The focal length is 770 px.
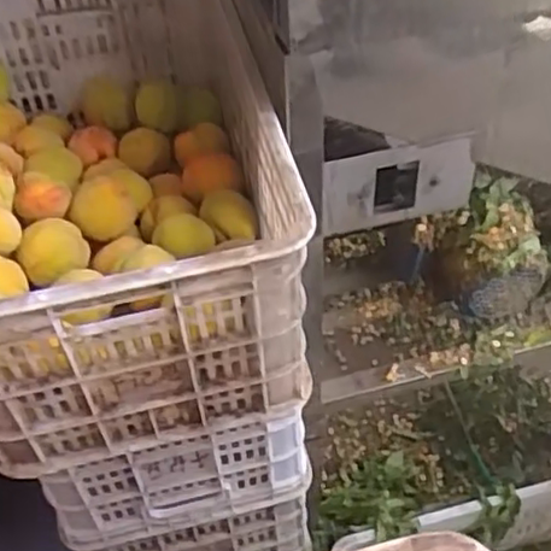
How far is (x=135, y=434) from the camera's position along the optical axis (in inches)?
32.14

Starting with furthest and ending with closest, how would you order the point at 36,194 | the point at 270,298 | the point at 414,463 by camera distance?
the point at 414,463, the point at 36,194, the point at 270,298

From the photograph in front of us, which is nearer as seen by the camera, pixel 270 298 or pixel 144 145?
pixel 270 298

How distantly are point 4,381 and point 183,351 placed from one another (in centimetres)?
16.0

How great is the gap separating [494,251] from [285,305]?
52.9 centimetres

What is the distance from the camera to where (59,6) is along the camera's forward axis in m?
1.022

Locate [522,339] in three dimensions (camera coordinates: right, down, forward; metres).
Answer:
(0.390, 0.101, 1.203)

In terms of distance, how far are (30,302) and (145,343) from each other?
127 mm

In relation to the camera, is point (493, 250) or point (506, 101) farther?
point (493, 250)

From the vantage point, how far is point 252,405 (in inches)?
32.34

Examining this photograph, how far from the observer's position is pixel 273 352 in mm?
760

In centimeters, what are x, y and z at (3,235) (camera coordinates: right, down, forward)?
(-26.6, -3.8, 76.8)

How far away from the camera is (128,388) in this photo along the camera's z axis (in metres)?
0.745

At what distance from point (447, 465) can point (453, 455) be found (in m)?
0.026

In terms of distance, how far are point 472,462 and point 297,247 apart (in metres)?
1.059

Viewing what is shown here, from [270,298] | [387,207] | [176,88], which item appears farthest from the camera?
[176,88]

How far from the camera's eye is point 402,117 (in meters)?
0.851

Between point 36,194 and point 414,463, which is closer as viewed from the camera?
point 36,194

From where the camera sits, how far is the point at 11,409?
0.726 m

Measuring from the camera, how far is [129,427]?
0.806 metres

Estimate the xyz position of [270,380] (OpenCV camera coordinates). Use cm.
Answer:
(-0.5, 10.8, 78.9)

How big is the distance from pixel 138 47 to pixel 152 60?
1.01 inches

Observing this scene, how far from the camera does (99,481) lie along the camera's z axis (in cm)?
94.2
